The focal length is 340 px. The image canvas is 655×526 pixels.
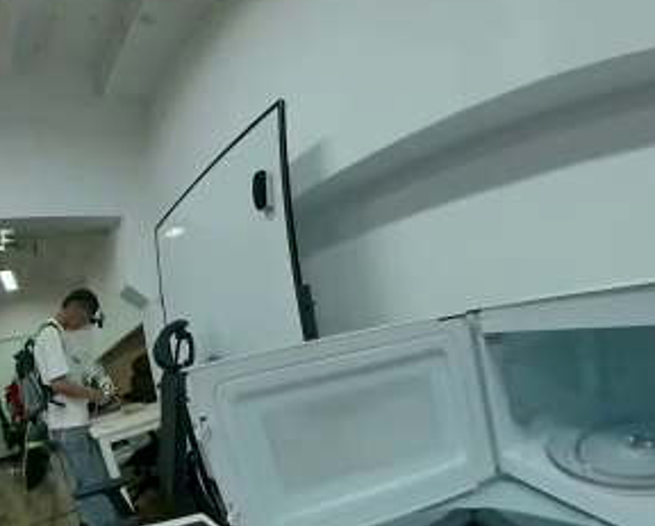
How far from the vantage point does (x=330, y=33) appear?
1.231 meters

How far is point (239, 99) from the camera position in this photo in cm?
171.4

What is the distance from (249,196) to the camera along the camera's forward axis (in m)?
1.189

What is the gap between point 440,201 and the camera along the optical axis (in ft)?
3.302

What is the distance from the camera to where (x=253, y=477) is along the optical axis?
38.0cm

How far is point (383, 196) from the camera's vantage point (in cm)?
117.7

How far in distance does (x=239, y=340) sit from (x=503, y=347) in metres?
1.009

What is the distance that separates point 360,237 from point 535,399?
903 millimetres

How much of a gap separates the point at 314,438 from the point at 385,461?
95 mm

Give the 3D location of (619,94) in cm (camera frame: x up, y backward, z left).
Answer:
(46.5, -62.0, -65.6)

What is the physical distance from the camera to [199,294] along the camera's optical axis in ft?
4.952

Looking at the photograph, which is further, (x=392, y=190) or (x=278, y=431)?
(x=392, y=190)

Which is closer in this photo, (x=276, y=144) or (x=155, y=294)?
(x=276, y=144)

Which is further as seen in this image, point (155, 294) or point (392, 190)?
point (155, 294)

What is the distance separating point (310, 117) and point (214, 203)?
46.9cm

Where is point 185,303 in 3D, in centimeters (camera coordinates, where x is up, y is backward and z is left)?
(-16.7, -163.9, 64.8)

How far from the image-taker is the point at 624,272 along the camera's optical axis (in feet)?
1.951
